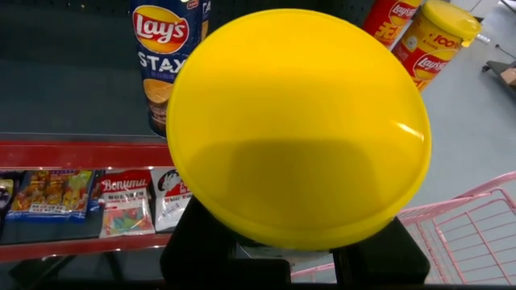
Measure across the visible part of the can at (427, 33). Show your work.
Physical span ≈ 6.9 cm
Opposite edges: (414, 20), (451, 58)
Span in the image = √((451 − 414)² + (58 − 20)²) = 53 px
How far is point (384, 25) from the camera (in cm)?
45.2
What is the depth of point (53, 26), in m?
0.460
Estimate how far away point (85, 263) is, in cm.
95.8
